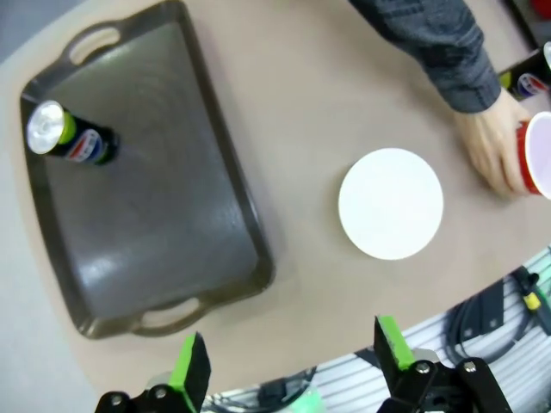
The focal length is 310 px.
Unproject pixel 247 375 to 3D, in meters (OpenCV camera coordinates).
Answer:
(-0.027, 0.207, 0.361)

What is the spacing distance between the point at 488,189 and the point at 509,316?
1.093 feet

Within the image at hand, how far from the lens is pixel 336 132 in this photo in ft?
1.17

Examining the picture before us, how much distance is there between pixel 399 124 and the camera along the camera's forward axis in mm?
362

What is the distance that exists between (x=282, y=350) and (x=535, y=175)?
0.36 metres

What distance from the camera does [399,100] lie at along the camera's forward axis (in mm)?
361

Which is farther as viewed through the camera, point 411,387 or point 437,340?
point 437,340

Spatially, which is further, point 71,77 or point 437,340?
point 437,340

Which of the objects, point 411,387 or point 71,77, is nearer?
point 411,387

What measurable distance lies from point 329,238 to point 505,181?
0.763ft

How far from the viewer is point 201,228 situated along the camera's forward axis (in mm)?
345

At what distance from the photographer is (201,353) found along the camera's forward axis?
118 mm

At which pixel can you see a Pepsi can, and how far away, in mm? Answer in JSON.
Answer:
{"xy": [68, 136], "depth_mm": 259}

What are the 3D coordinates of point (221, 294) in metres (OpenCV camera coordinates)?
(-0.054, 0.093, 0.346)

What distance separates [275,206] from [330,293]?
125 mm

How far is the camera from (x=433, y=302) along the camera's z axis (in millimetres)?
374

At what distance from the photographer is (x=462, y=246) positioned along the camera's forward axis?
0.38 meters

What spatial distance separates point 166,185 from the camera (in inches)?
13.51
